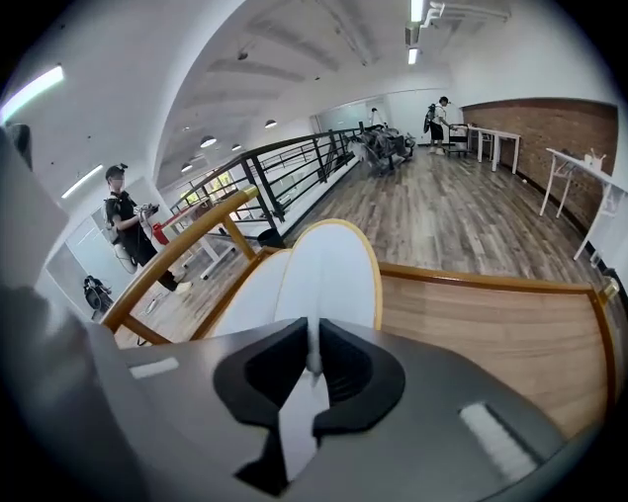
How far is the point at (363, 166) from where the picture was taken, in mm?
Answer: Somewhere near 3312 mm.
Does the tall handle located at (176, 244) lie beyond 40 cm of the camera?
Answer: no
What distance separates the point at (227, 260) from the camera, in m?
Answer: Roughly 1.716 m from the viewpoint.
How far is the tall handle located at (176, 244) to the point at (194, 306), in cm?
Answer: Approximately 157.4 cm.
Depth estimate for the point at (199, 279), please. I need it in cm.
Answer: 159.8 cm or so.
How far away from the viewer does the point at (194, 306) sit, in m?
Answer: 1.239 m, roughly.
